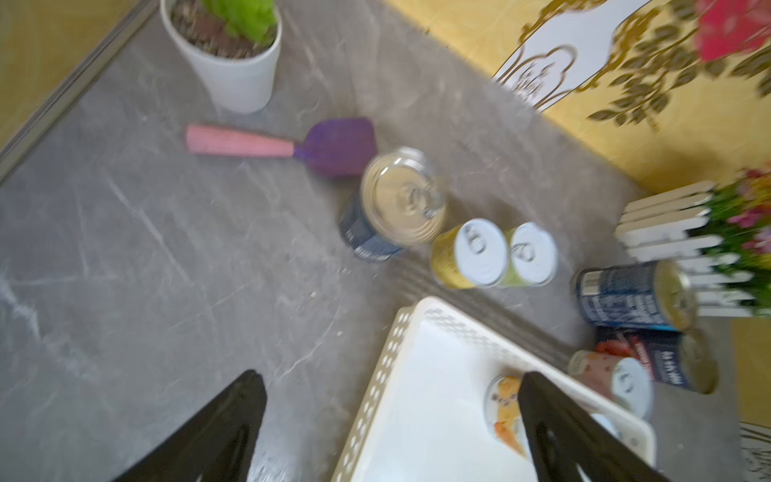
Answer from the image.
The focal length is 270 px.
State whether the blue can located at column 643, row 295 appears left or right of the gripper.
Right
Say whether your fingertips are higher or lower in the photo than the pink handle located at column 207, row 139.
Lower
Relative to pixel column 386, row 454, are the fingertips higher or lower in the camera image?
Higher
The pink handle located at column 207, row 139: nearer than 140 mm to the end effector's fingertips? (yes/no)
No
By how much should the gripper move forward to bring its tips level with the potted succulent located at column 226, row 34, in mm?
225 mm
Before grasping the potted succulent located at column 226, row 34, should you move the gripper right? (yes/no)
No
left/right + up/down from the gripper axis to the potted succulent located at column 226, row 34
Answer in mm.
Left by 143 mm and up by 128 mm
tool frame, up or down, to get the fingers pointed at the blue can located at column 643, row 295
Down
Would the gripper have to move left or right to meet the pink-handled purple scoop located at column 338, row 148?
Left
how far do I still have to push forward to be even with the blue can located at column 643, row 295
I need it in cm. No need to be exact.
21 cm
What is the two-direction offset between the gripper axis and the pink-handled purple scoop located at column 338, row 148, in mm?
Left by 60 mm and up by 26 mm
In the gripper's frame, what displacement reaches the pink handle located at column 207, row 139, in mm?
Left by 177 mm, up by 46 mm and forward by 213 mm
